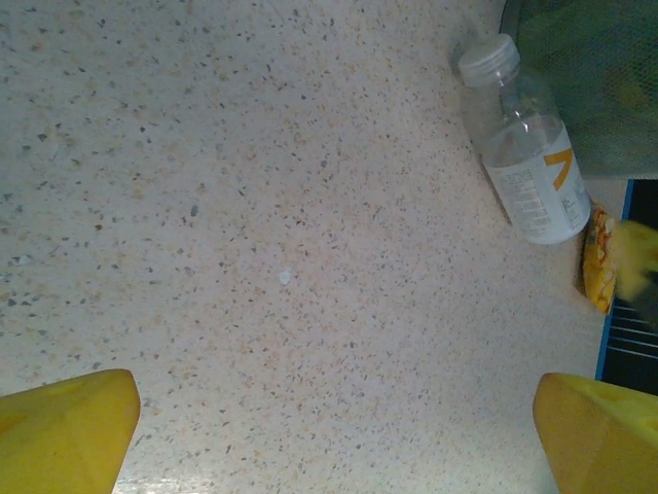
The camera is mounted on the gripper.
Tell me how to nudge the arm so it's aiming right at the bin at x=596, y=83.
207 millimeters to the right and 45 millimeters up.
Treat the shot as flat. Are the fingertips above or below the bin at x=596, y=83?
In the shot, the fingertips are below the bin at x=596, y=83.
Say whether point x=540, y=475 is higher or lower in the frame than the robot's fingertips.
In the frame, point x=540, y=475 appears lower than the robot's fingertips.
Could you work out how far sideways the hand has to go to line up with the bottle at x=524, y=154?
148 millimeters to the right or so.
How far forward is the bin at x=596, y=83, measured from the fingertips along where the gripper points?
About 276 millimeters.
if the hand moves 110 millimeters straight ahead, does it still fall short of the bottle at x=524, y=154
yes
